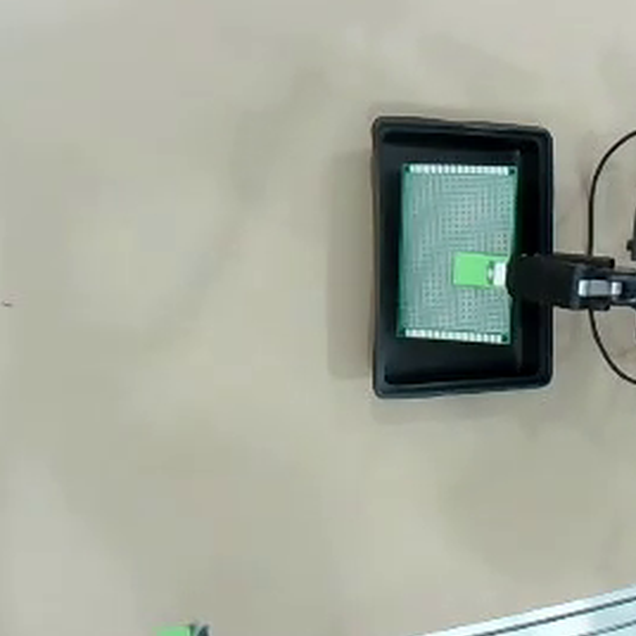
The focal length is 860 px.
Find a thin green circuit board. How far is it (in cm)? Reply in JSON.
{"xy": [454, 205], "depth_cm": 60.4}
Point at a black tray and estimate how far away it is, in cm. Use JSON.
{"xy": [411, 366], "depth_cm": 61.2}
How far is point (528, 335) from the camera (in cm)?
63.7
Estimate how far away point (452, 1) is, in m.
0.585
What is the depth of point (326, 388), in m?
0.589
